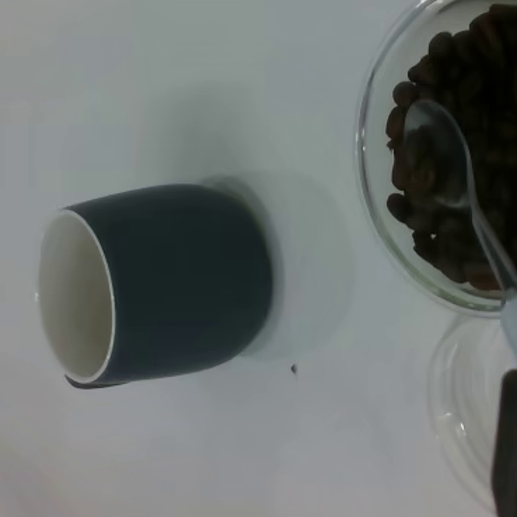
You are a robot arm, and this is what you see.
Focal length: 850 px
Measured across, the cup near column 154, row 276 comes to 4.4 in.
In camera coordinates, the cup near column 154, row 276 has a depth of 14.2 in.
